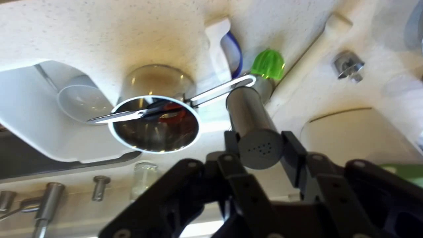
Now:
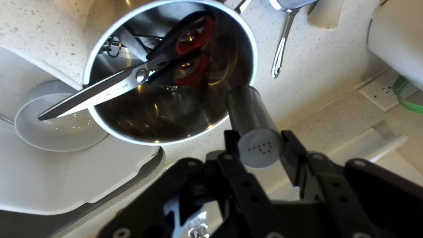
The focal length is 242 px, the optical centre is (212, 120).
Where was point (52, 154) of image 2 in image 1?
[70, 119]
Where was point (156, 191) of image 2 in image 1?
on the gripper
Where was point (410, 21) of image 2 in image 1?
[318, 140]
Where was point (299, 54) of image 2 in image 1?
hidden
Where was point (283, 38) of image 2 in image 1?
hidden
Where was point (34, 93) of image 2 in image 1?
[80, 79]
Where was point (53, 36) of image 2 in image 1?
[108, 75]
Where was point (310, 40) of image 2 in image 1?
hidden
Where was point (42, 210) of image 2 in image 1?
[49, 153]
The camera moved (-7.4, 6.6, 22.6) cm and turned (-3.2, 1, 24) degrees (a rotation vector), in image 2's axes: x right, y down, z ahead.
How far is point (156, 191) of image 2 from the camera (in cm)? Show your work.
In image 1: it moves with the camera, so can't triangulate
Depth ≈ 9.8 cm
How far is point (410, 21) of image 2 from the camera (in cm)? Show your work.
In image 1: (318, 140)
Lens distortion: small
With the camera's turn undone = (318, 140) rotated by (3.2, -1, -24) degrees = (310, 83)
Disparity in x = 310 − 410 = -100 px
Pixels from centre = 310 − 212 = 98 px
Depth = (focal length × move right − pixels from centre × move ahead) / disparity = (242 × (-7.4) − 98 × 22.6) / (-100) = (-1790.8 − 2214.8) / (-100) = -4005.6 / (-100) = 40.1 cm
